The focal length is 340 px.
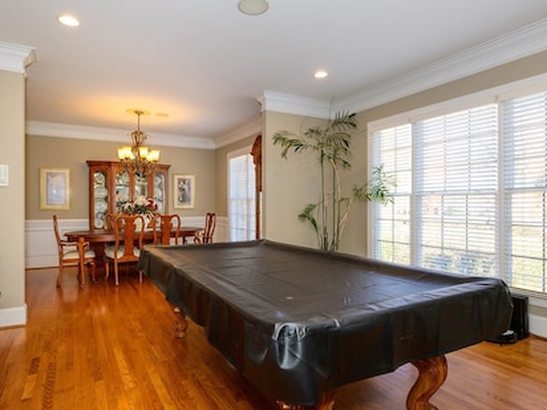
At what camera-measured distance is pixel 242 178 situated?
21.8 ft

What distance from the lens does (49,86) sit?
4030 millimetres

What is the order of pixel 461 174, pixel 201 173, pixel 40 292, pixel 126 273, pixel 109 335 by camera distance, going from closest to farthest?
pixel 109 335 < pixel 461 174 < pixel 40 292 < pixel 126 273 < pixel 201 173

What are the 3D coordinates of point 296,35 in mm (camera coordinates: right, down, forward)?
(192, -1489, 2962)

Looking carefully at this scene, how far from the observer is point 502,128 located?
10.6 ft

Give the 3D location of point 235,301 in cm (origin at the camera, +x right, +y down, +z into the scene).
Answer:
(-16, 40, 137)

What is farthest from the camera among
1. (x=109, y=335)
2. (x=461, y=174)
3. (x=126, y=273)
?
(x=126, y=273)

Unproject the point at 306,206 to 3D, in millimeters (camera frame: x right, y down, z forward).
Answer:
(448, 20, 4857)

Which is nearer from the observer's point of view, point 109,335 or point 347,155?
point 109,335

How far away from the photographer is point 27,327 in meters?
3.05

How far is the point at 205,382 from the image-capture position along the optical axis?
2176mm

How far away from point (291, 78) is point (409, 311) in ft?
10.7

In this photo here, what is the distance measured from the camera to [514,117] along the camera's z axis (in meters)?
3.16

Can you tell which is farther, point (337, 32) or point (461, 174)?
point (461, 174)

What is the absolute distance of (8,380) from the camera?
212 centimetres

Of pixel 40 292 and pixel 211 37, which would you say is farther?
pixel 40 292

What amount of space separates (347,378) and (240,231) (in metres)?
5.61

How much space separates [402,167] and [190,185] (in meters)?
4.71

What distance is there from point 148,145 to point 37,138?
193 centimetres

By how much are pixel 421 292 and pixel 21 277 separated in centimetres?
346

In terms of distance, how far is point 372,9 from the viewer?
2.61 meters

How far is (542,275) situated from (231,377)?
9.04 ft

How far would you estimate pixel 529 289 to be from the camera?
10.2 feet
